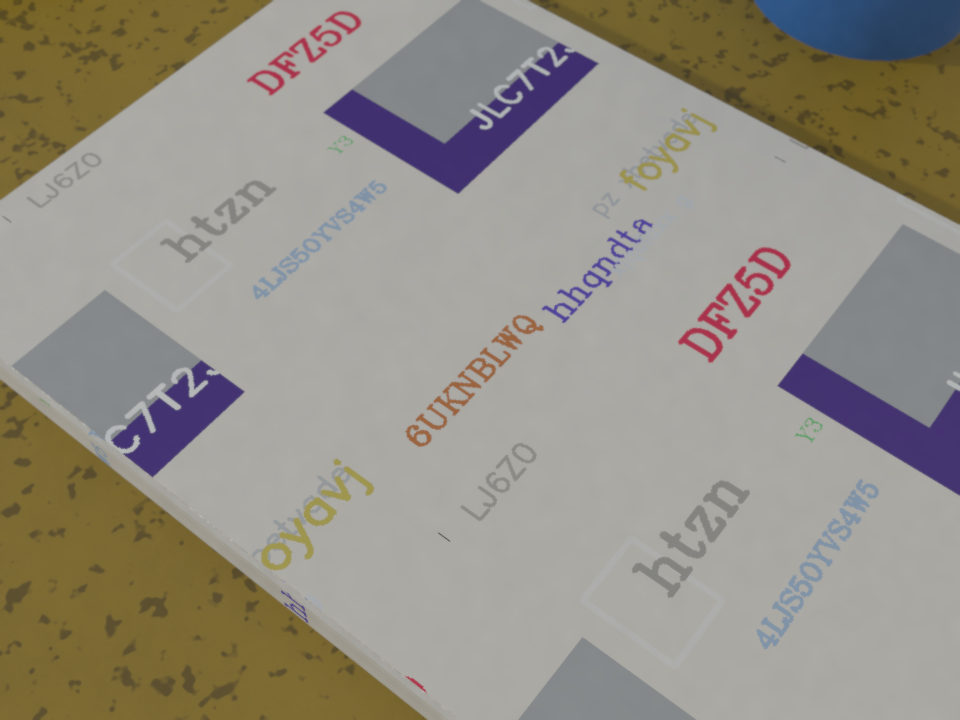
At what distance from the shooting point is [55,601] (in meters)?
0.225

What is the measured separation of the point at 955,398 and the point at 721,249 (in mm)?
57

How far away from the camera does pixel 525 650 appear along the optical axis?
0.694 feet

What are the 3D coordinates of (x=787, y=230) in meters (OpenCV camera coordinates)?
(0.067, -0.028, 0.267)

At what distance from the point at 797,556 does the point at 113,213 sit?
160mm

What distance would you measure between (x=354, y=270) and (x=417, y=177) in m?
0.030

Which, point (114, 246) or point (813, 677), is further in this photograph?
point (114, 246)

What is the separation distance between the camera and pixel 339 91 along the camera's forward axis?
28.9 centimetres

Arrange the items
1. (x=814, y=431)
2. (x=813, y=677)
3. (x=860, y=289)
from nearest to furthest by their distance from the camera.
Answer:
1. (x=813, y=677)
2. (x=814, y=431)
3. (x=860, y=289)

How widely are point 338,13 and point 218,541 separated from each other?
14.5cm

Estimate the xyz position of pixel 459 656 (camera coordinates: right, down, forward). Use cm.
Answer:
(-0.4, 5.1, 21.1)

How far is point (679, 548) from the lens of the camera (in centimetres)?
22.3

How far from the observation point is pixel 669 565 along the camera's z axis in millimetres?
221

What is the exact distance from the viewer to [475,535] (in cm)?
22.4

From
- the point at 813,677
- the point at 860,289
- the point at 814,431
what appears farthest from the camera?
the point at 860,289

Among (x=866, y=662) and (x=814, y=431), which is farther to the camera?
(x=814, y=431)

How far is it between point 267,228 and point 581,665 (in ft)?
0.383

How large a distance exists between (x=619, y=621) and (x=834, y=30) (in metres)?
0.172

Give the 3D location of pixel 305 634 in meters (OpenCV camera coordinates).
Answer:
(-0.032, 0.050, 0.223)

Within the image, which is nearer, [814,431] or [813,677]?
[813,677]

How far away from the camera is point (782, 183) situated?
0.275m

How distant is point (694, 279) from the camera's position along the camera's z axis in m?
0.259

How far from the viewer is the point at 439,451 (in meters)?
0.234
